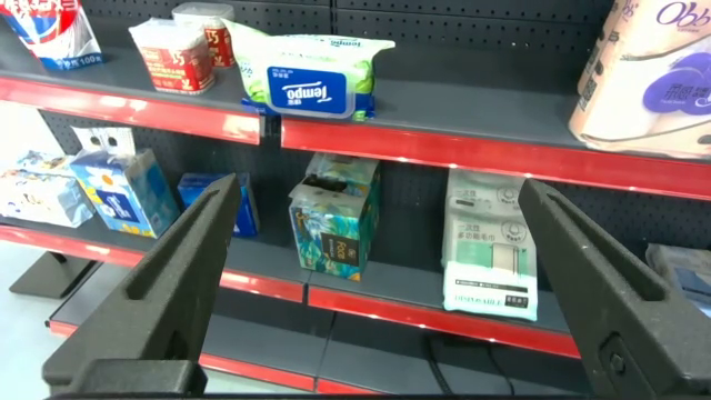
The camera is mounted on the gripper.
the green-and-white wipes pack at (317,72) further from lens than point (678,223)
1: Yes
2: No

2

Taking depth into account, what's the distance between the white-and-green packet at (488,256) and point (197,133)?
1: 1.153 m
2: 0.559 m

2

I want to know how far the toilet paper pack at (656,77) is from the camera.
1: 0.370 m
2: 1.475 m
3: 2.947 m
4: 0.739 m

1

Need the farther of the teal box at (332,217) and the shelf at (446,150) from the camera.
1: the teal box
2: the shelf

1

